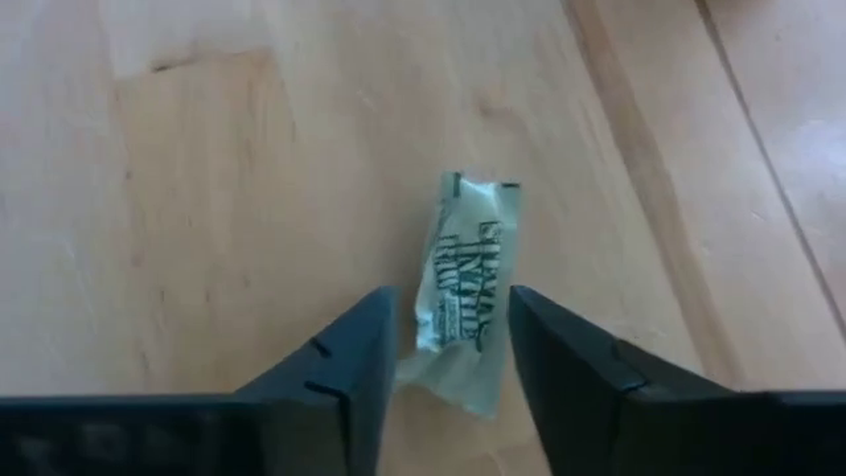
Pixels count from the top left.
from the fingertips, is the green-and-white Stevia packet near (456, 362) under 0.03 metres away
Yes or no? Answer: yes
